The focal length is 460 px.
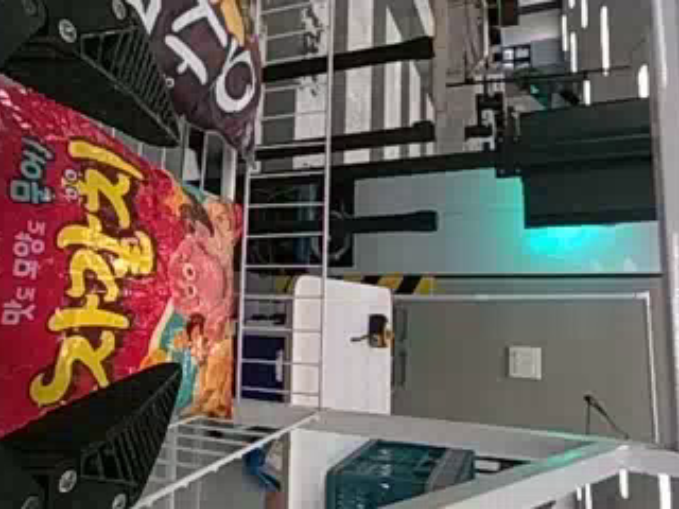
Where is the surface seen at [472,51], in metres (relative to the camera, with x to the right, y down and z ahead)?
(2.197, -3.354, 7.486)

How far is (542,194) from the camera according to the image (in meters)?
1.234

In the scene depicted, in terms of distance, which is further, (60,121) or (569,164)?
(569,164)

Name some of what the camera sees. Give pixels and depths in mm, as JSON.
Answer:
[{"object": "red bag", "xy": [105, 266], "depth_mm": 225}]

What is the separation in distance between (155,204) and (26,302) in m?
0.089

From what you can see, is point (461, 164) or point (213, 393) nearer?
point (213, 393)

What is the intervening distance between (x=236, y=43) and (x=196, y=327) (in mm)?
201

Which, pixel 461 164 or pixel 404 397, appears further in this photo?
pixel 404 397

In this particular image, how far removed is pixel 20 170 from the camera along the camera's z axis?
19.5 centimetres

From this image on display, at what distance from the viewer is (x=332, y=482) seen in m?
0.835

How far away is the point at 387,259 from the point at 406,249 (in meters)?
0.097

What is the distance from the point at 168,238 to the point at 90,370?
0.268 ft

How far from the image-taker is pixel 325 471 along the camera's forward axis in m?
0.856

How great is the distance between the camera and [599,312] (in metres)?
1.626

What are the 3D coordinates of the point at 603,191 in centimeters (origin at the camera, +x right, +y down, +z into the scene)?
(68.9, -16.3, 116.6)

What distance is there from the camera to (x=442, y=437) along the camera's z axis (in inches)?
12.93

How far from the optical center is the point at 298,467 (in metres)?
0.772

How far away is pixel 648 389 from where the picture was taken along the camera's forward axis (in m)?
1.517
